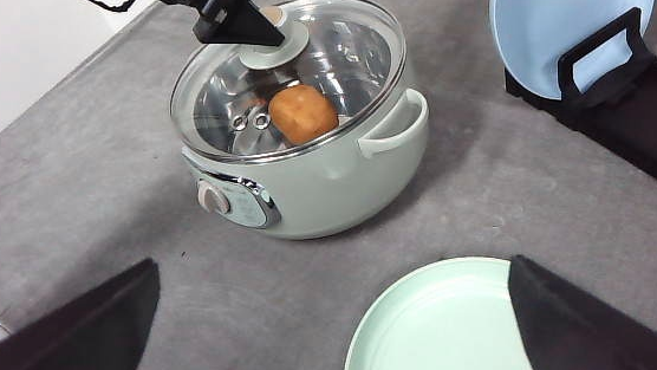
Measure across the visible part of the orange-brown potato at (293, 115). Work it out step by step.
Actual size: about 6.2 cm
Edges: (275, 125), (328, 99)
Size in pixels = sqrt((328 - 275)^2 + (125 - 99)^2) = 59 px
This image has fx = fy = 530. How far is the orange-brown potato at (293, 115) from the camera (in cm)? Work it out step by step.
Depth = focal length * actual size / size in pixels = 530 * 6.2 / 59 = 55.7 cm
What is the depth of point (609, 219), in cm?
47.0
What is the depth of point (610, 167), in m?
0.504
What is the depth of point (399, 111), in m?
0.468
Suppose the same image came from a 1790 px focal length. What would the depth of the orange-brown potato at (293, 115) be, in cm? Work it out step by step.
Depth = focal length * actual size / size in pixels = 1790 * 6.2 / 59 = 188.1 cm
